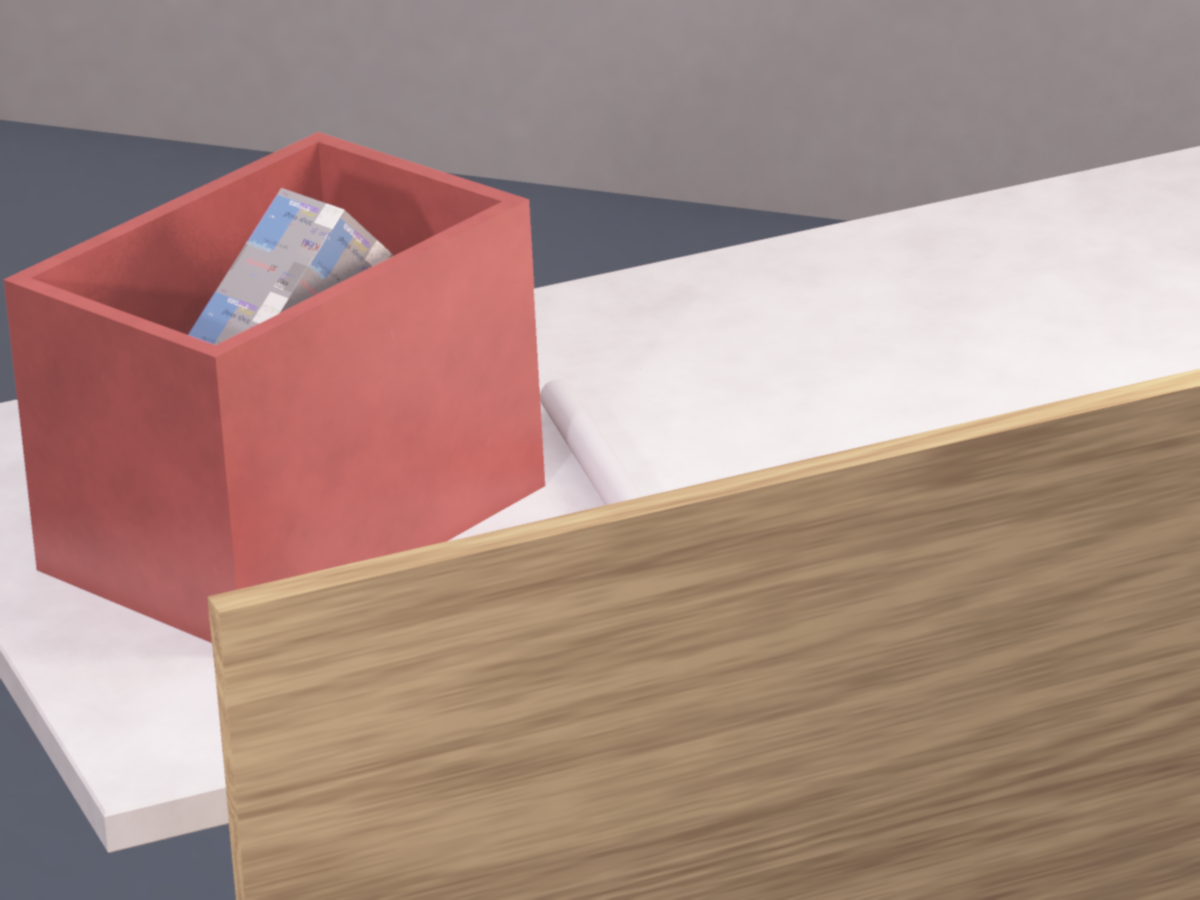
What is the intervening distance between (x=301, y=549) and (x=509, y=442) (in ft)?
0.674

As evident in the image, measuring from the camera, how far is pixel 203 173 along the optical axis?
621.8cm

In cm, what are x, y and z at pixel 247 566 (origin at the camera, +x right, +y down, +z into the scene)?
(-23.1, 7.6, 324.5)

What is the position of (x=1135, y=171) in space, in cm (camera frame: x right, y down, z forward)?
(42.2, -21.9, 389.4)

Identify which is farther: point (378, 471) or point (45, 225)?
point (45, 225)

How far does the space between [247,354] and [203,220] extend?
0.776ft

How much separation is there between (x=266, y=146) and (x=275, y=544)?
3.047m

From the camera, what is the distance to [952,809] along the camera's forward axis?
9.530 ft

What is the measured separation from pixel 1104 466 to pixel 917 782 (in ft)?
0.710

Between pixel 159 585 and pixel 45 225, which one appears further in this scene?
pixel 45 225

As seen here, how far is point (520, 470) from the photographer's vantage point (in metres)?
3.437

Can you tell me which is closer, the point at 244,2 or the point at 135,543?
the point at 135,543

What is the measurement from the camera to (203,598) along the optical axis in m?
3.271

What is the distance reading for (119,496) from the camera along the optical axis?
329.1 cm

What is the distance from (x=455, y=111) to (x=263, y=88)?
0.864 ft

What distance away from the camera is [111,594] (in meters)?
3.339

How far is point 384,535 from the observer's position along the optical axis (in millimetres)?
3344

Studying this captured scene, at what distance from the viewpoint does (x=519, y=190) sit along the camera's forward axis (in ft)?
20.097

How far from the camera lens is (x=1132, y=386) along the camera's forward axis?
112.17 inches

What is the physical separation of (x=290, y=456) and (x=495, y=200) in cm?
24.9

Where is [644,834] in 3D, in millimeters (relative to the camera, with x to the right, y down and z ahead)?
(25, 220, 2827)
